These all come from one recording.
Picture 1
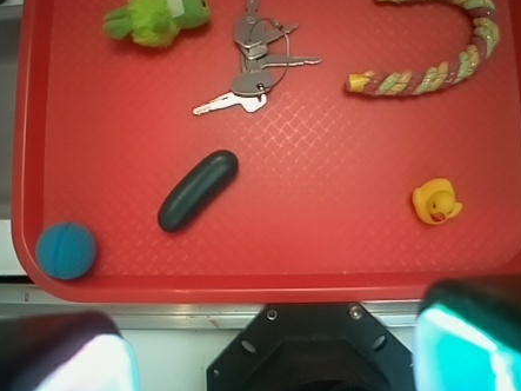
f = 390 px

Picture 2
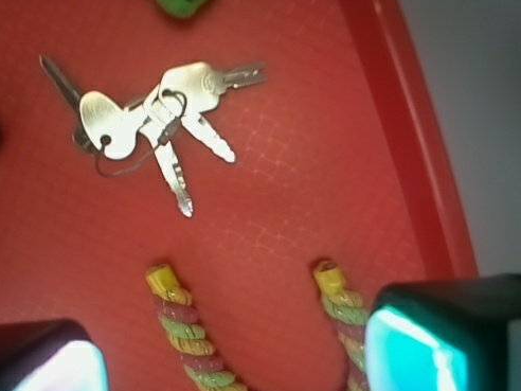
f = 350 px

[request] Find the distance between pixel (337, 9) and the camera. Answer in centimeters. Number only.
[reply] 17.4
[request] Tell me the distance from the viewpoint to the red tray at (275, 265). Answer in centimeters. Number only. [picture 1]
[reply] 29.3
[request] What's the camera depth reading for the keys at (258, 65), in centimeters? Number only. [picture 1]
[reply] 30.2
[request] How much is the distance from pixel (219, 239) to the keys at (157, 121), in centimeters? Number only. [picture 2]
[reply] 6.6
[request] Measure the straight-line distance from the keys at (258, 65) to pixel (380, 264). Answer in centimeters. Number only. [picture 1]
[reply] 18.0
